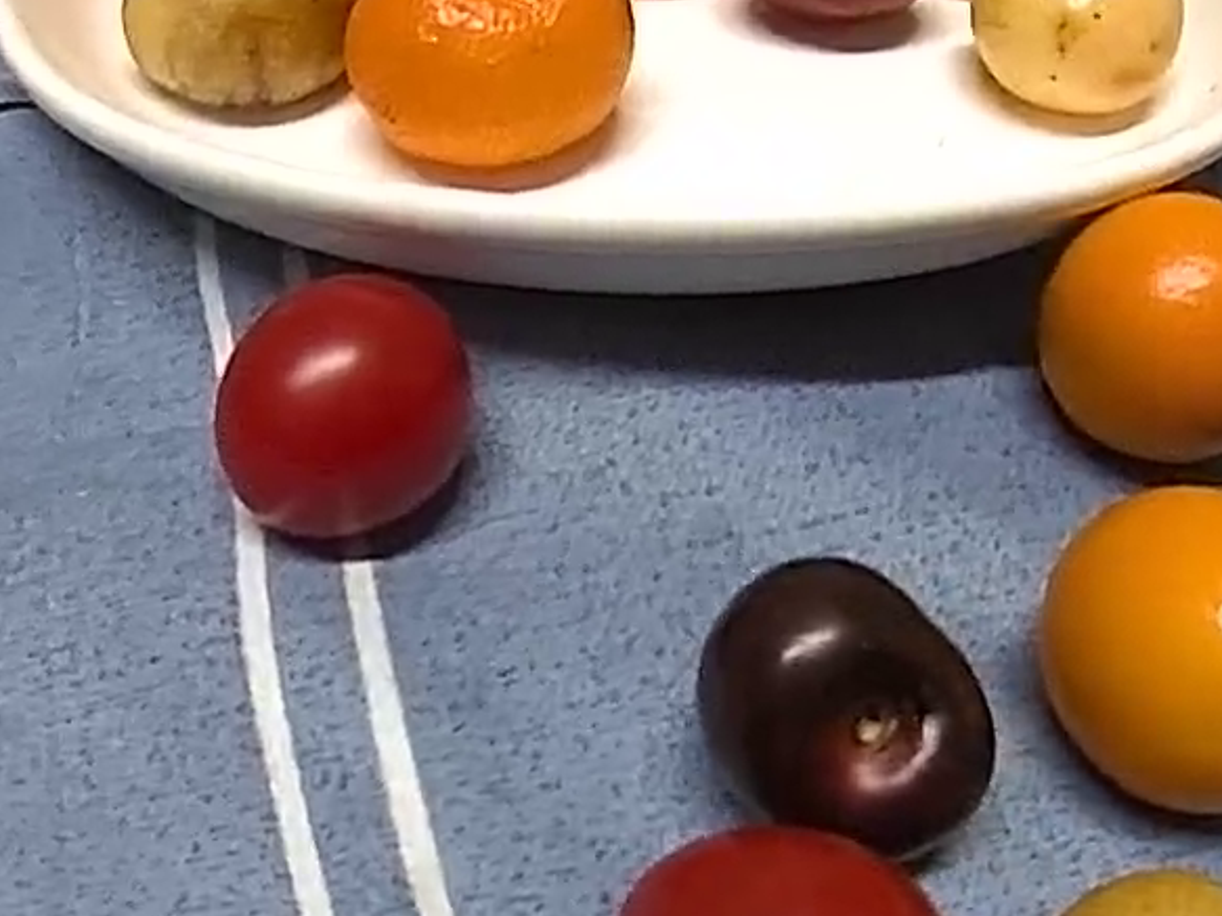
Does the width of the dark fruit at (x=845, y=711) fall short of 0.014 metres?
(A) Yes
(B) No
B
Toward which side of the frame must the white plate at (x=751, y=164) be moved to get to the orange at (x=1206, y=646)? Choose left or right.
(A) right
(B) left
A
For moving the white plate at (x=751, y=164) to the orange at (x=1206, y=646), state the direction in the image: up or down.
(A) down
(B) up
A
Would a person carrying the orange at (x=1206, y=646) over to the dark fruit at (x=845, y=711) have to move it toward the right or the left side of the photo?
(A) left
(B) right
A
Moving the dark fruit at (x=845, y=711) toward the white plate at (x=751, y=164): up or down, as seen in the picture?
(A) up
(B) down
A
In comparison to the orange at (x=1206, y=646), how is the white plate at (x=751, y=164) placed relative to the camera: closer or farther?
(A) farther
(B) closer
A
Look at the dark fruit at (x=845, y=711). Is the white plate at (x=751, y=164) closer to the camera than that, or farther?
(A) farther
(B) closer
A
